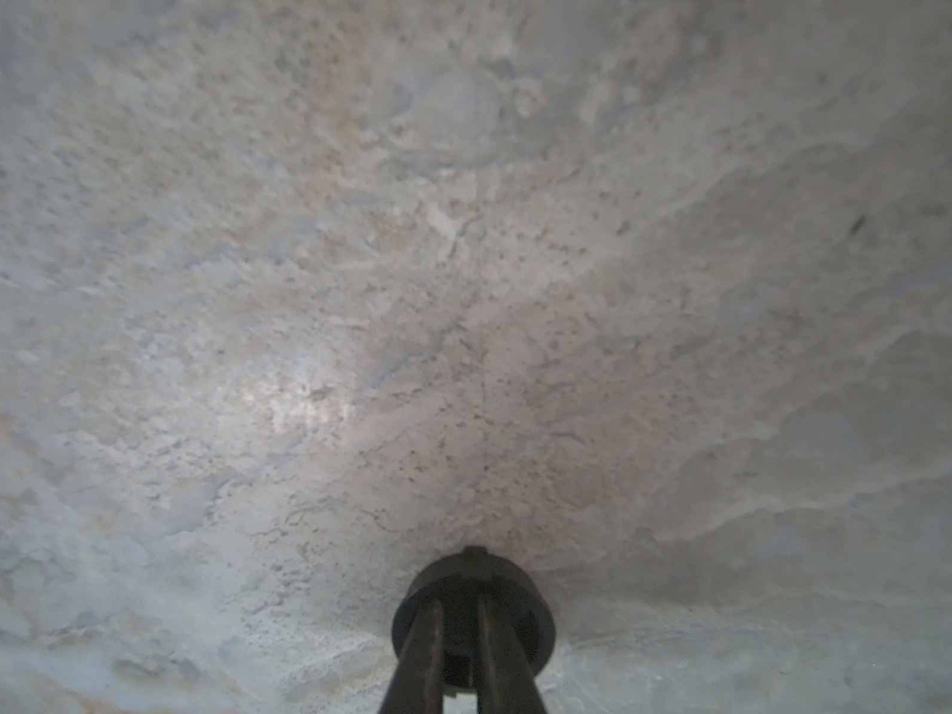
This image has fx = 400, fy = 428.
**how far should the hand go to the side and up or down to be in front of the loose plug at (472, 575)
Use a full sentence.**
To point right at the loose plug at (472, 575), I need to shift 0.002 m to the right and 0.012 m up.

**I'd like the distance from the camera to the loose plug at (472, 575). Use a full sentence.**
The camera's distance to the loose plug at (472, 575) comes out to 0.089 m.

